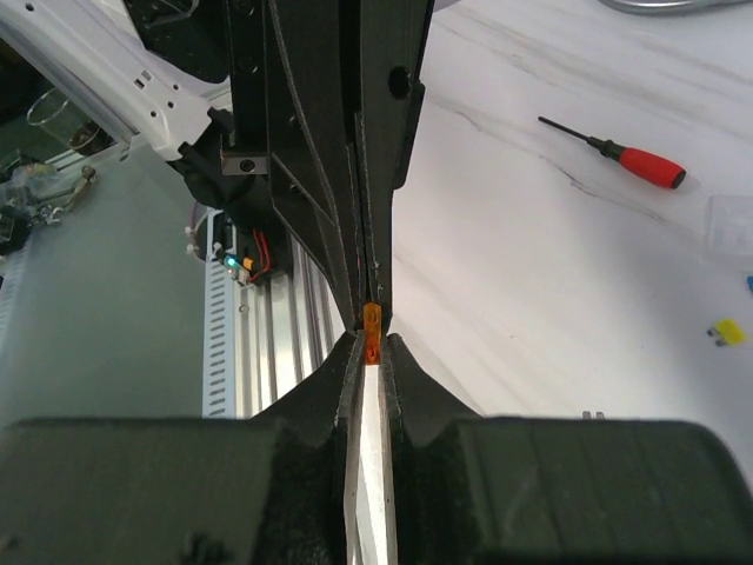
[request] Looking at the fingertips, which is closer: the small translucent orange fuse located at (372, 311) or the yellow fuse located at (727, 332)?
A. the small translucent orange fuse
B. the yellow fuse
[reply] A. the small translucent orange fuse
[request] Tell me if the red-handled screwdriver located at (647, 165) is further right than the fingers.
A. No
B. Yes
[reply] B. Yes
[request] Need depth of the red-handled screwdriver located at (647, 165) from the camera.
A. 16.6 inches
B. 10.5 inches
[reply] A. 16.6 inches
